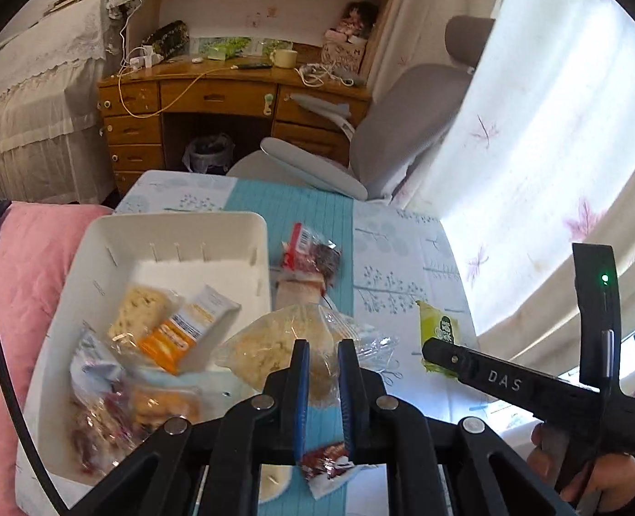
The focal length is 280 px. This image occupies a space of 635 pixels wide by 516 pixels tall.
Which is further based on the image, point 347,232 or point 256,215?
point 347,232

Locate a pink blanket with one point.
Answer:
[29, 303]

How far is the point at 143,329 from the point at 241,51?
4.935 ft

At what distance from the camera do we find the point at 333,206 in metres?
0.534

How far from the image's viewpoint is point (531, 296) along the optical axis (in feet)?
0.976

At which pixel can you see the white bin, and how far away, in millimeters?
(174, 232), 343 millimeters

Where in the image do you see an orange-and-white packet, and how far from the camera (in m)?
(187, 328), 0.288 m

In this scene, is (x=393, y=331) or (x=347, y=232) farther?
(x=347, y=232)

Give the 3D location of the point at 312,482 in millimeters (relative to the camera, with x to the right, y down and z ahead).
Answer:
(-5, 236, 228)

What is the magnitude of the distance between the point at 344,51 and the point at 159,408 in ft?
4.857

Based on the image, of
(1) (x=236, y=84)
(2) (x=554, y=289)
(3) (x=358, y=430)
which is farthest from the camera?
(1) (x=236, y=84)

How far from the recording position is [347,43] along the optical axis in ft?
3.513

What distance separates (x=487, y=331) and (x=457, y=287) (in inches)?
4.17

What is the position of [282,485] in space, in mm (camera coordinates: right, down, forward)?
(-30, 191, 179)

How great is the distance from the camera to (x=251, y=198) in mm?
502

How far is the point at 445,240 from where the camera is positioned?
1.799ft

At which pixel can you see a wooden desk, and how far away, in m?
(211, 100), 0.932 m

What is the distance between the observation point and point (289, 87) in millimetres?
910

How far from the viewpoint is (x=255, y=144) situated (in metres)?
1.479

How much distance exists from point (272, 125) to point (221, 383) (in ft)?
3.377

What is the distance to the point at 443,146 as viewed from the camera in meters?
0.464

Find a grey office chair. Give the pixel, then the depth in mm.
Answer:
[366,122], 873 mm
